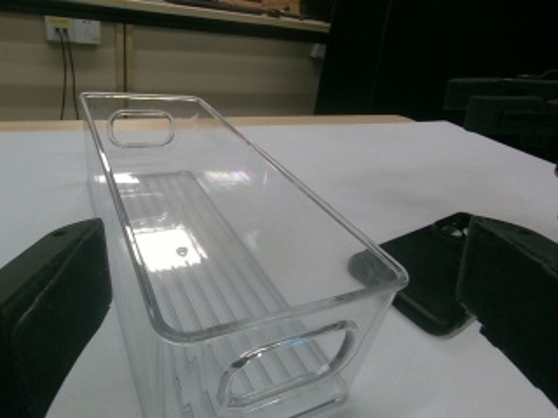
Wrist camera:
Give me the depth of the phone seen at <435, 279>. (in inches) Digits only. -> 10
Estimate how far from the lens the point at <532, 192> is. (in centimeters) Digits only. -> 49
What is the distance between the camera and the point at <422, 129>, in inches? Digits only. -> 26
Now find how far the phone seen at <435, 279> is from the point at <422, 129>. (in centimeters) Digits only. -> 46
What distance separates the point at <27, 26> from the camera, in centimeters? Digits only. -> 117
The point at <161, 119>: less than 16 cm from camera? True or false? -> False
